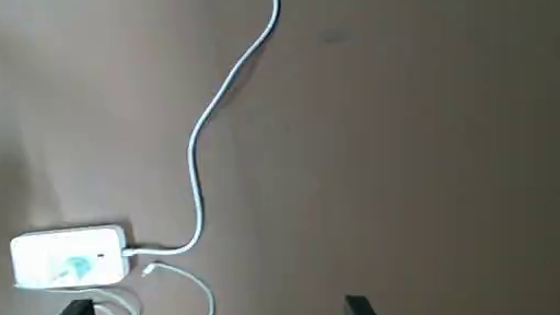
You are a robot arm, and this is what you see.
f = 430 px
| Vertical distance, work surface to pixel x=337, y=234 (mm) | 0 |
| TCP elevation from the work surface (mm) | 495 |
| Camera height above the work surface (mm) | 644 |
